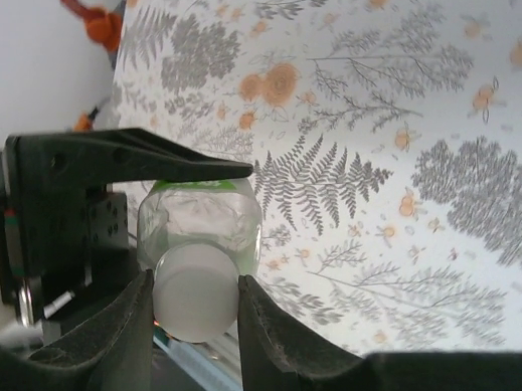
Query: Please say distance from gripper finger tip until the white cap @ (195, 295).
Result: 0.5 inches
